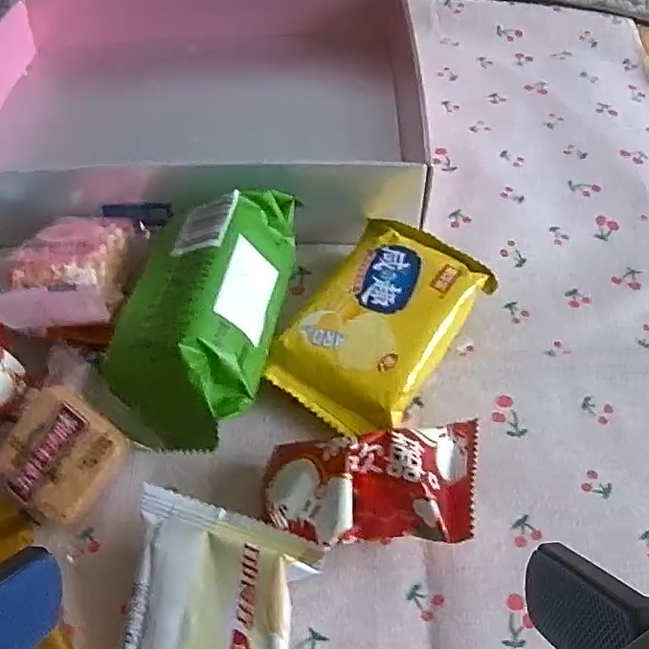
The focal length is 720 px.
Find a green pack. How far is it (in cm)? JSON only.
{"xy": [195, 328], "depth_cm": 22.4}
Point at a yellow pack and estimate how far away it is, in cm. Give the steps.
Position in the image: (376, 328)
Opposite edges: (322, 284), (436, 365)
Size in the image = √((436 − 322)² + (365 − 284)²) = 140 px
Real size ≈ 5.3 cm
Depth = focal length × real size ÷ size in the image = 720 × 5.3 ÷ 140 = 27.3 cm
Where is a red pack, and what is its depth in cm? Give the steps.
Position in the image: (387, 484)
Opposite edges: (263, 482), (473, 480)
Size in the image = √((473 − 263)² + (482 − 480)²) = 210 px
Real size ≈ 6.7 cm
Depth = focal length × real size ÷ size in the image = 720 × 6.7 ÷ 210 = 23.0 cm
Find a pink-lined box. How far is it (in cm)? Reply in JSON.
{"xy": [179, 95], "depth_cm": 38.7}
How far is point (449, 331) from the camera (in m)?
0.26
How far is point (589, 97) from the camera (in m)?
0.38
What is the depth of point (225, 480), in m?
0.25
